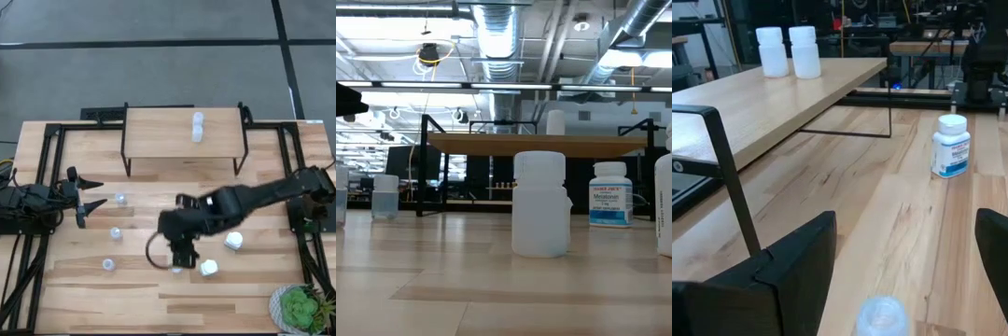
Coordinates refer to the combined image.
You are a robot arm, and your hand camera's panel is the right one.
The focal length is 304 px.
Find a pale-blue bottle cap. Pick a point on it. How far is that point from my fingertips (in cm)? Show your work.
Where the fingertips would meet: at (905, 224), depth ≈ 11.0 cm
Pale-blue bottle cap: at (882, 316), depth ≈ 18.7 cm
Ahead = object depth - fingertip depth = 18.7 - 11.0 = 7.7 cm
Right of the fingertips ≈ -0.7 cm
Down from the fingertips ≈ 7.1 cm
Straight-line distance = √(ahead² + right² + down²) = √(7.7² + (-0.7)² + 7.1²) = 10.5 cm
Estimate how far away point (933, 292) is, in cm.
27.1
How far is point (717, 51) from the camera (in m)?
3.46
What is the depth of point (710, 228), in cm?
36.3
